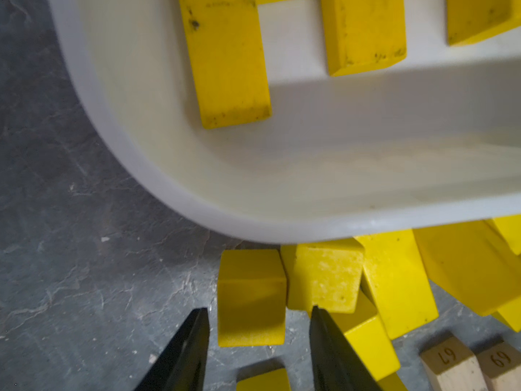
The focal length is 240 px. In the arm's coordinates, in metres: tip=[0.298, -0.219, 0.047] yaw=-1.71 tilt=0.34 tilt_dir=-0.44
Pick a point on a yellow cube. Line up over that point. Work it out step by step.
Yellow cube: at (251, 298)
Spot straight below the gripper: (255, 312)
Error right in the picture ≈ -0.002 m
Error up in the picture ≈ 0.006 m
Picture right, in the arm's axes = (cos(yaw), sin(yaw)) = (cos(-1.71), sin(-1.71)) = (-0.139, -0.990)
Picture up, in the arm's axes = (-sin(yaw), cos(yaw)) = (0.990, -0.139)
Move = error right · picture right + error up · picture up = -0.002 · (-0.139, -0.990) + 0.006 · (0.990, -0.139) = (0.006, 0.001) m
Target = tip + move = (0.298, -0.219) + (0.006, 0.001) = (0.304, -0.218) m
Length of the move = √(0.006² + 0.001²) = 0.006 m
Already lined up (within 0.02 m)? 0.006 < 0.02, so yes
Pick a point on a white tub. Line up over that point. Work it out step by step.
White tub: at (169, 189)
Spot straight below the gripper: (255, 312)
Error right in the picture ≈ -0.023 m
Error up in the picture ≈ 0.055 m
Picture right, in the arm's axes = (cos(yaw), sin(yaw)) = (cos(-1.71), sin(-1.71)) = (-0.139, -0.990)
Picture up, in the arm's axes = (-sin(yaw), cos(yaw)) = (0.990, -0.139)
Move = error right · picture right + error up · picture up = -0.023 · (-0.139, -0.990) + 0.055 · (0.990, -0.139) = (0.058, 0.015) m
Target = tip + move = (0.298, -0.219) + (0.058, 0.015) = (0.356, -0.204) m
Length of the move = √(0.058² + 0.015²) = 0.060 m
Already lined up (within 0.02 m)? 0.060 ≥ 0.02, so no
